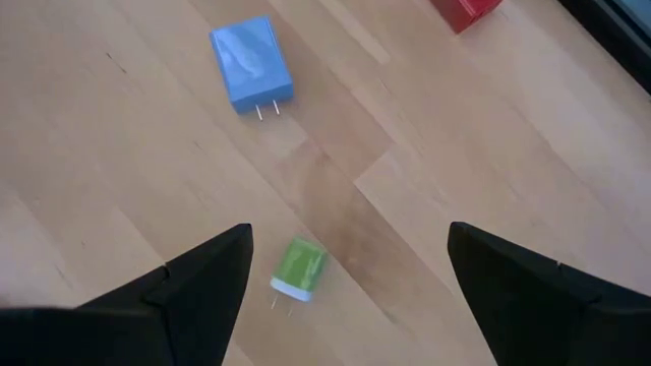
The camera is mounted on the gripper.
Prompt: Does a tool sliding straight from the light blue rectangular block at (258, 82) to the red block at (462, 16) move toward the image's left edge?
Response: no

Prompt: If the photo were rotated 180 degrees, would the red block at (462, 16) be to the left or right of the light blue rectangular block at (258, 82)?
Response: left

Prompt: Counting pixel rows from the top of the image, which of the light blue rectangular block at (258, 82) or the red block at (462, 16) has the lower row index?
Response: the red block

